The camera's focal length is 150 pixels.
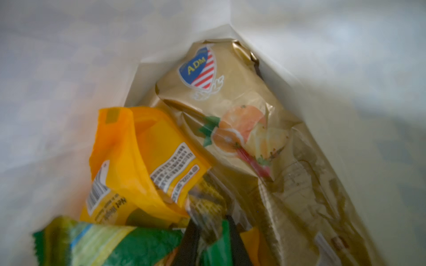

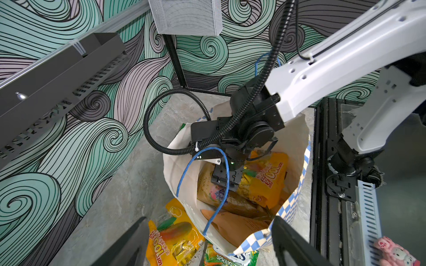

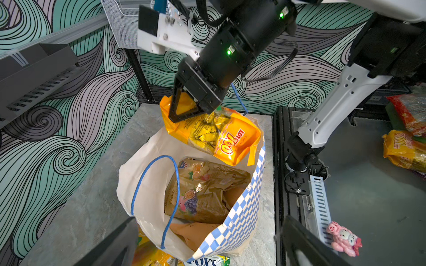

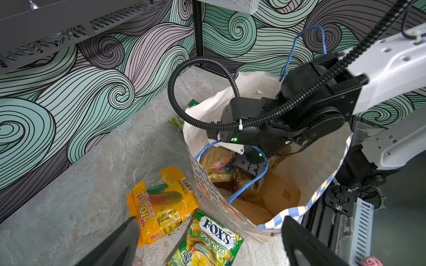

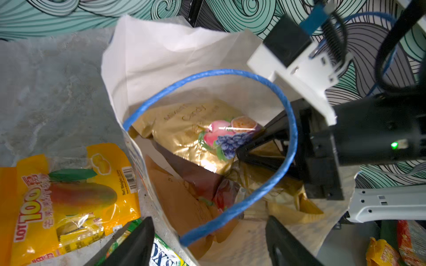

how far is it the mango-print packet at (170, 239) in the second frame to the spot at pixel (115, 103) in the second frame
511 mm.
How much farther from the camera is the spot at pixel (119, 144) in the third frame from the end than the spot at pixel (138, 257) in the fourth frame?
308 mm.
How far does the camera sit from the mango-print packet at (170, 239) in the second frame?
385 mm.
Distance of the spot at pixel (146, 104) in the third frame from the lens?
858 mm.
